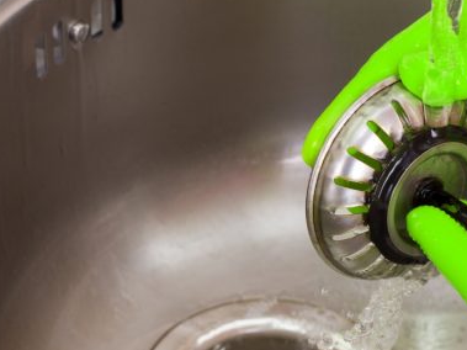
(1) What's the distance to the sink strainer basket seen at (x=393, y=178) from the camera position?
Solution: 66.4 cm.
